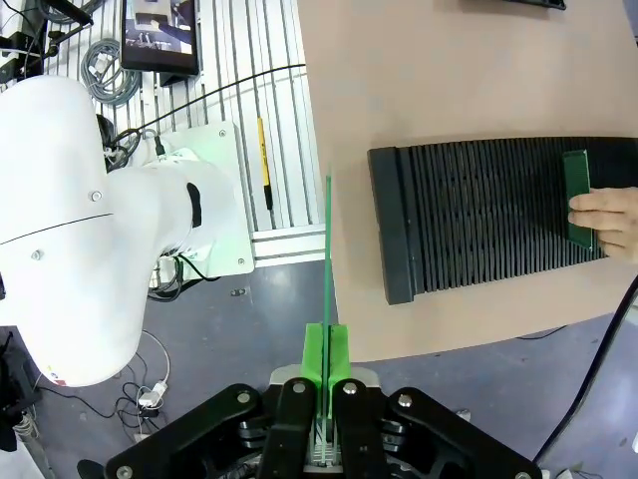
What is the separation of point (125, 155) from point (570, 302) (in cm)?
76.2

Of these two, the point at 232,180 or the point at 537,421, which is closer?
the point at 232,180

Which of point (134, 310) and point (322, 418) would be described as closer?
point (322, 418)

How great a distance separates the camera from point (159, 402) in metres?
1.487

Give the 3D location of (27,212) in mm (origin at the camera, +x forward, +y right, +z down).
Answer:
(175, -190, -24)

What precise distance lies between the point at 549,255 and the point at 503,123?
0.619ft

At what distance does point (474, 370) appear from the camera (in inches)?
55.96

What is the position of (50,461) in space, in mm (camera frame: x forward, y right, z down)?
(1661, -1913, 1513)

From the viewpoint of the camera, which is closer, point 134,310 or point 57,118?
point 57,118

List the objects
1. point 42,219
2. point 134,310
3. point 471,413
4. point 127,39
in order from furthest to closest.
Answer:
point 471,413 → point 127,39 → point 134,310 → point 42,219

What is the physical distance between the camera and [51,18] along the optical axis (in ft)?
1.608

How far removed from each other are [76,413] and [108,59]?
1.919 metres

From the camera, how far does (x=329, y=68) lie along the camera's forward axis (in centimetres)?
40.3

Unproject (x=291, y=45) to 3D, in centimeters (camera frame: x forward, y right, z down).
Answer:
(51.8, -4.5, -33.3)

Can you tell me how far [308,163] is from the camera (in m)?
0.554

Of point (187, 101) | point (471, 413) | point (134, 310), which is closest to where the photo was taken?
point (134, 310)

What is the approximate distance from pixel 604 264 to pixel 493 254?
9.04 inches

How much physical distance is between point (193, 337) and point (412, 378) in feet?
3.119

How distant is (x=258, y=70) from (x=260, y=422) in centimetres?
56.0

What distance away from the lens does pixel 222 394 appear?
99 millimetres

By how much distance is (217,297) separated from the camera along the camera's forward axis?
1.380 meters

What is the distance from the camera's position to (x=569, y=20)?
37.0 cm

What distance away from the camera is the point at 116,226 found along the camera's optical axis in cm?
25.8
